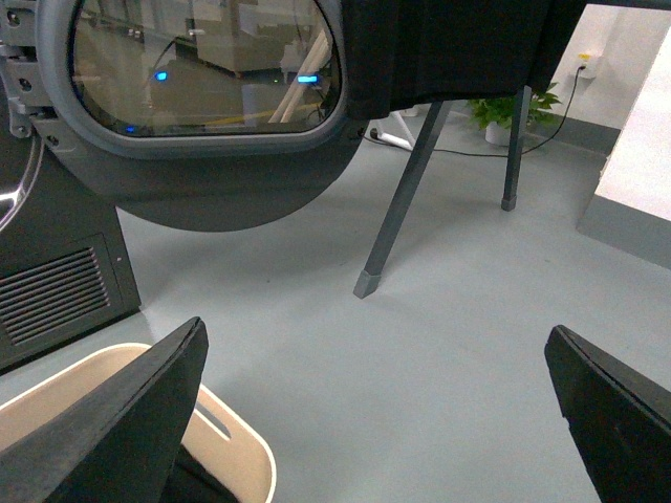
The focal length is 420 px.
Query: Please report the distance between the lens and point [611, 348]. Report lengths in meters.
Result: 0.832 meters
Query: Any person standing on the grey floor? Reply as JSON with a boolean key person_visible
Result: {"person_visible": false}
Query: How far does the dryer near [64, 293] lie from the point of view of this shot? Report lengths in meters.
Result: 0.735 meters
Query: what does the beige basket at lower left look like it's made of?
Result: plastic
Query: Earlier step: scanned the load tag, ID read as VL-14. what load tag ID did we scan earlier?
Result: VL-14
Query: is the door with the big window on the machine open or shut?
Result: open
Query: Point [28, 447] from the dryer near [64, 293], distance? Report lengths in meters.
Result: 0.803 meters
